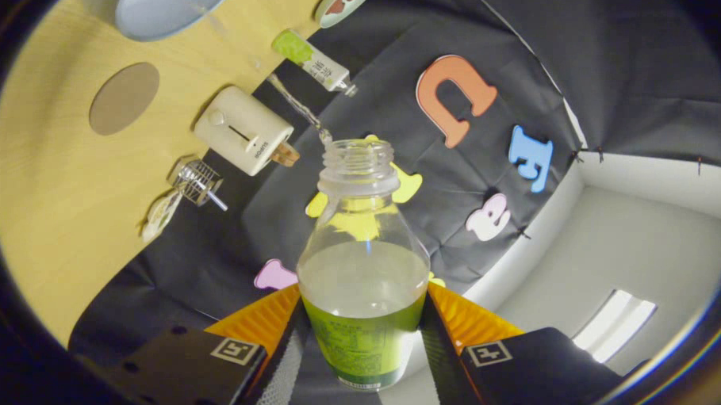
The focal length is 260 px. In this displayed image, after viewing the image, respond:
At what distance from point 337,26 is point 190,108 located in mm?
489

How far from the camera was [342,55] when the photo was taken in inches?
24.03

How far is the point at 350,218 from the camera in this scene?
101 millimetres

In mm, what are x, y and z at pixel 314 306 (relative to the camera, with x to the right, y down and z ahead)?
(-21, 54, 105)

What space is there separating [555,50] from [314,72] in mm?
905

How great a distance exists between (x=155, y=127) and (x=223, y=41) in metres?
0.197

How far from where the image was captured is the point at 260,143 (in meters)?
0.412

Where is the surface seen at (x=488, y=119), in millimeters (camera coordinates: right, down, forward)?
(479, -347, 817)

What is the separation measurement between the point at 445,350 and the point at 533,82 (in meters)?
1.143

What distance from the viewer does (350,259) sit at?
99 millimetres

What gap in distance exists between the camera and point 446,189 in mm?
894

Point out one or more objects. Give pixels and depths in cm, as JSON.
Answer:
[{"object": "bottle", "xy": [364, 262], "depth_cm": 9.9}]

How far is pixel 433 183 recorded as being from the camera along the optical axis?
0.873m

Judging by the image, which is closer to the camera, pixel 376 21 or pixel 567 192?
pixel 376 21

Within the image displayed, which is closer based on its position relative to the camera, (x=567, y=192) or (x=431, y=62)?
(x=431, y=62)

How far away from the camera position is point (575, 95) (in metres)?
0.714

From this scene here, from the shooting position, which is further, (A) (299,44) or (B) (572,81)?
(B) (572,81)

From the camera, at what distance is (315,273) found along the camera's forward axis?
10.4 centimetres
